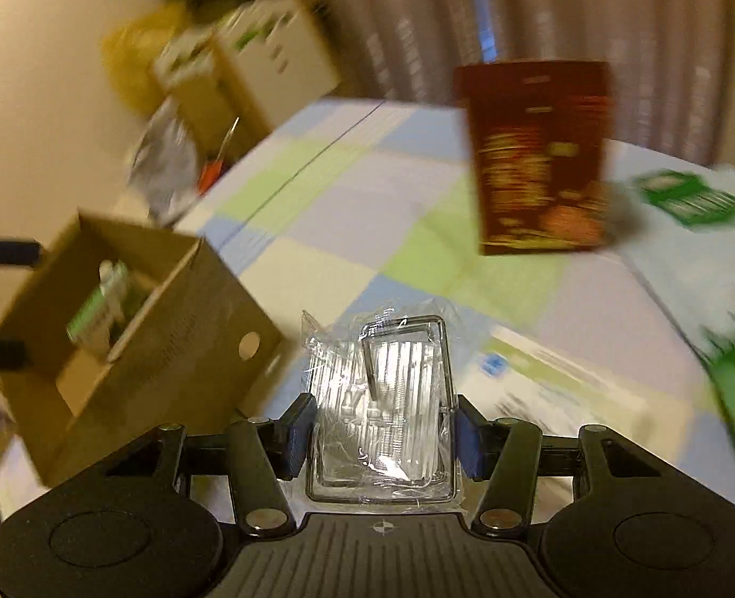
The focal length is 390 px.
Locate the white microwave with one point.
no white microwave in view
Would you say the surface at column 534, row 51 is behind the surface at column 358, row 57, depth-wise, from the camera's view? Yes or no?
no
What is the Euclidean distance between the checked tablecloth at column 331, row 205 and the surface at column 459, row 10? Use millimeters.
1142 mm
Where in the image do you see the table, and how far from the camera (in millimeters)?
column 518, row 290, 281 mm
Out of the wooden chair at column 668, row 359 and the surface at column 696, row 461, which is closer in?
not in view
